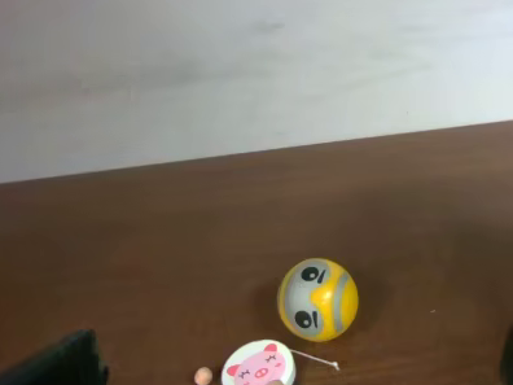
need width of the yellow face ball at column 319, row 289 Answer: 5.6cm
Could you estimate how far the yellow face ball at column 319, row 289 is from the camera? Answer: 28.2cm
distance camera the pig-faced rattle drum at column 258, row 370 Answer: 28.3cm
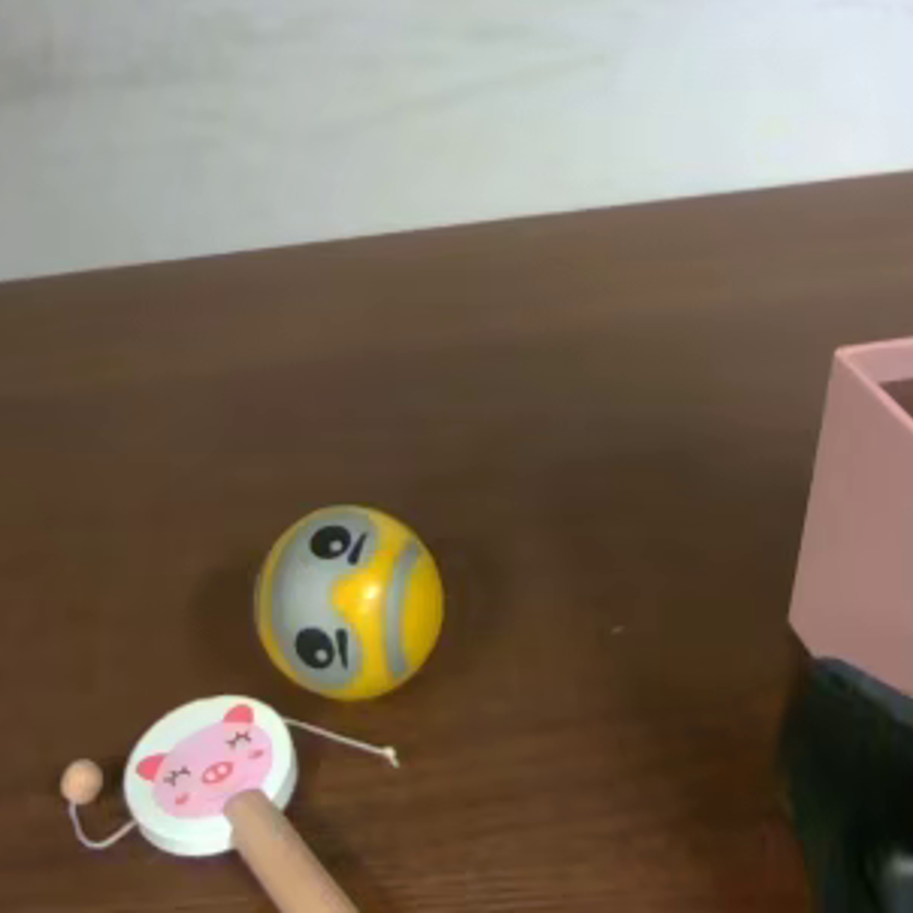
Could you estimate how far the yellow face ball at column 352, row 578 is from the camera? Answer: 28.1cm
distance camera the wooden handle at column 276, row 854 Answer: 25.5cm
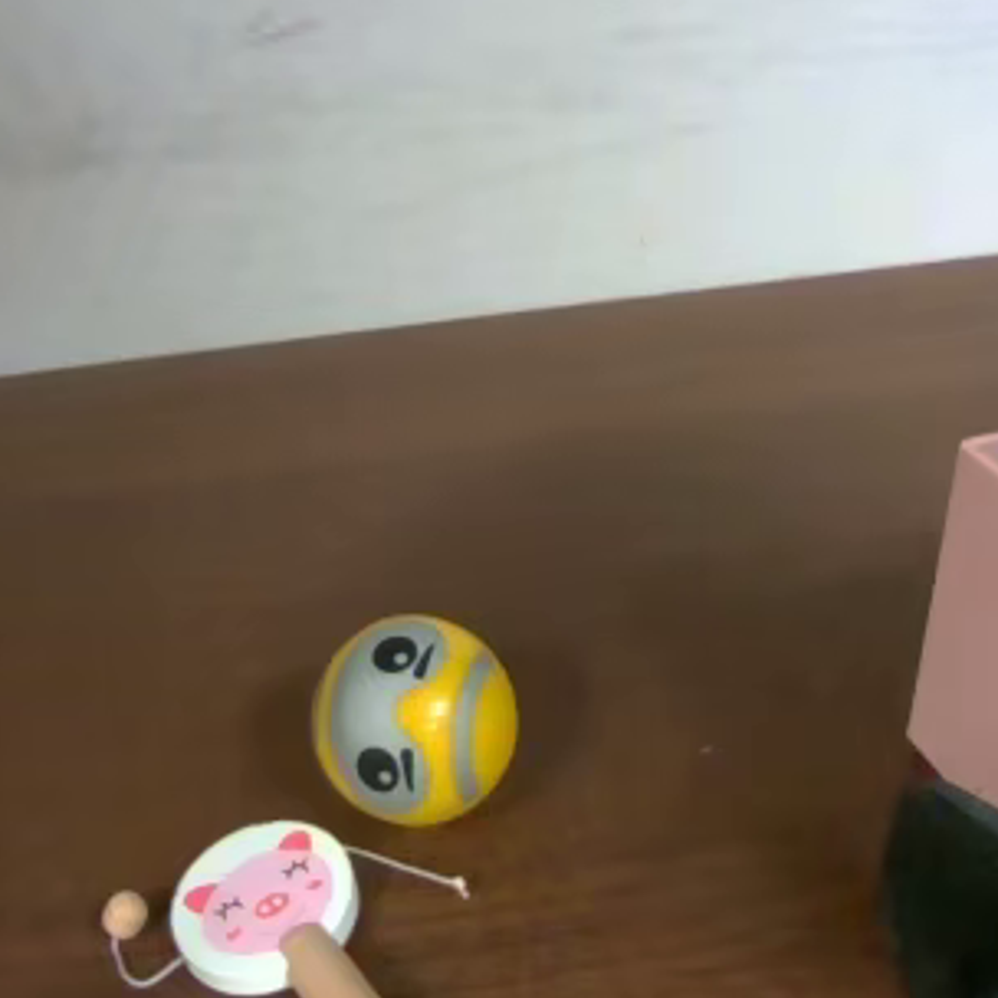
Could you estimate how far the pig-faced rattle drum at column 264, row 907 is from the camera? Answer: 28.0cm
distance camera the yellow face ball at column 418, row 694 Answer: 28.1cm
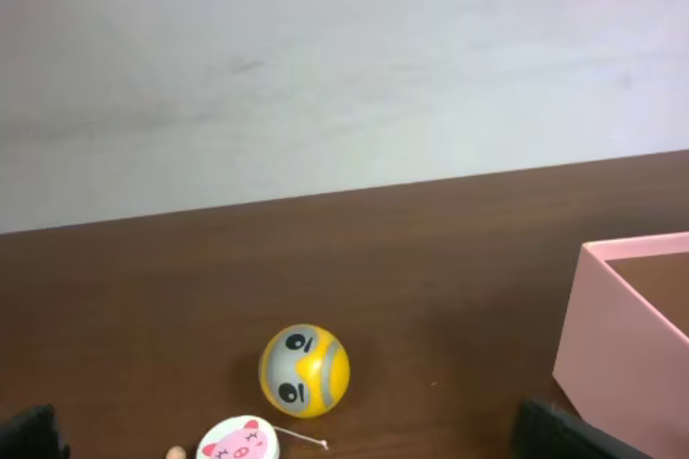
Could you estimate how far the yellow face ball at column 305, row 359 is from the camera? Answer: 28.2cm
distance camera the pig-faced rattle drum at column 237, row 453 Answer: 28.0cm
